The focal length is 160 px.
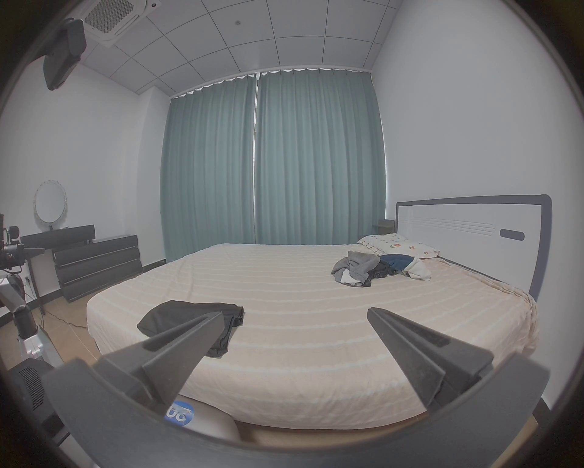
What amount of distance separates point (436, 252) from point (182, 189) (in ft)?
9.964

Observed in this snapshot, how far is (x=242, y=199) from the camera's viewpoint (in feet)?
6.494

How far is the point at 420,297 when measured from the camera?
20.03 inches

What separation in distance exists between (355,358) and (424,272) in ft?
2.097

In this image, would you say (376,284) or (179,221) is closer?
(376,284)

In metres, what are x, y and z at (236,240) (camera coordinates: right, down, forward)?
(-0.737, 0.085, 2.061)

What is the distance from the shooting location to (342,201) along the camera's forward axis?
1881 millimetres

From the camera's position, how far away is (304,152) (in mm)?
1827

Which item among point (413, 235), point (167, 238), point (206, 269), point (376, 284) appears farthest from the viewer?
point (167, 238)

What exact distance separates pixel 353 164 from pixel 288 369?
2.066m

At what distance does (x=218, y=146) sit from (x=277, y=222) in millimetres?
1367

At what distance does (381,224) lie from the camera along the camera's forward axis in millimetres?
1823

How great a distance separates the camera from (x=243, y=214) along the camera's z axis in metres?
2.005

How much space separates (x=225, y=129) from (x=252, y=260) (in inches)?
75.19

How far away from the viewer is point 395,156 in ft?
4.910

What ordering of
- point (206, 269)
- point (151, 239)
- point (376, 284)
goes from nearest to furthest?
point (376, 284) → point (206, 269) → point (151, 239)

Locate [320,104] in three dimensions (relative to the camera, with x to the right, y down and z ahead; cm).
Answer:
(38.6, -170.6, 171.4)

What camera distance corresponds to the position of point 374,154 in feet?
5.777

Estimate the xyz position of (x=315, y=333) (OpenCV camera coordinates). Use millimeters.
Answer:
(68, 283, 406)

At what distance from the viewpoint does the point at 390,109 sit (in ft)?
4.551

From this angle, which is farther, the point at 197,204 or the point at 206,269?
the point at 197,204

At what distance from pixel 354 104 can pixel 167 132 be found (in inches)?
114.84

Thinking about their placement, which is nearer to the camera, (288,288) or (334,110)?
(288,288)
